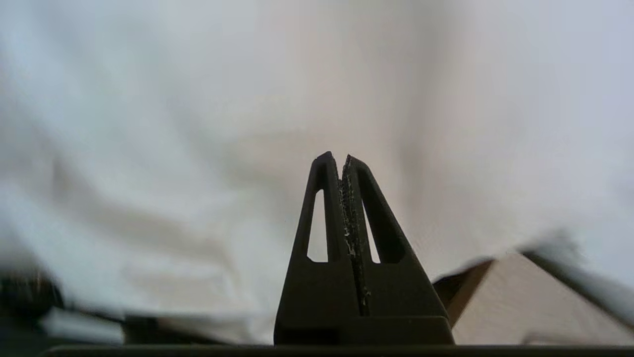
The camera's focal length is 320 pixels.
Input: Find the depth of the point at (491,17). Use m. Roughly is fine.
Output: 0.19 metres
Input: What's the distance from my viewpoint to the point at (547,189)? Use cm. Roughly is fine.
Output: 28 centimetres
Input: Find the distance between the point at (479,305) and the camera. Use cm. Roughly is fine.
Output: 35 centimetres
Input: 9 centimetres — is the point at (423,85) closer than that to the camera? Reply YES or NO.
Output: NO
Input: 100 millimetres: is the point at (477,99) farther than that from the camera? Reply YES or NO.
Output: YES
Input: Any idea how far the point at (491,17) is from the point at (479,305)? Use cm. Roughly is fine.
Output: 30 centimetres
